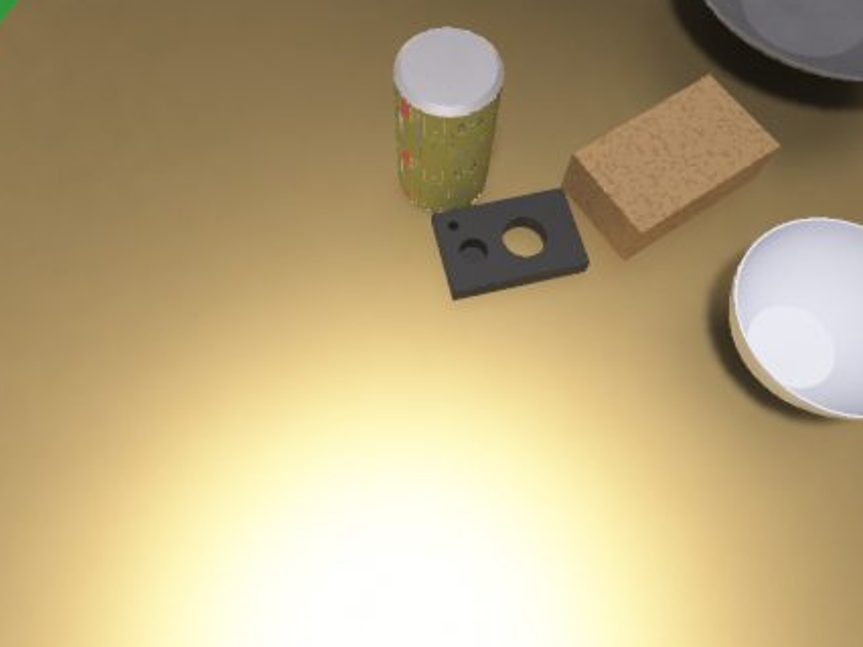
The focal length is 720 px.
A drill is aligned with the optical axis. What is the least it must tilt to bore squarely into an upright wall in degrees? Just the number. 70
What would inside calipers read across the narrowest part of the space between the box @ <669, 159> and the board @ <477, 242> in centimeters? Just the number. 0.7
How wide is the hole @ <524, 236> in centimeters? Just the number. 3.1
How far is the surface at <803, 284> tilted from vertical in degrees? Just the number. 37
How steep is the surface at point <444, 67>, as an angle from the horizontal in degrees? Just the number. 0
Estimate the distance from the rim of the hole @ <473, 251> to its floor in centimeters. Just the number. 1.4
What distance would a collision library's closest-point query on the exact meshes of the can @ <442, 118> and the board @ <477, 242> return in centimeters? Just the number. 0.5
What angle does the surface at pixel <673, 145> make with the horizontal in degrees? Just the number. 0
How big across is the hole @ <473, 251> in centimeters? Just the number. 2.0
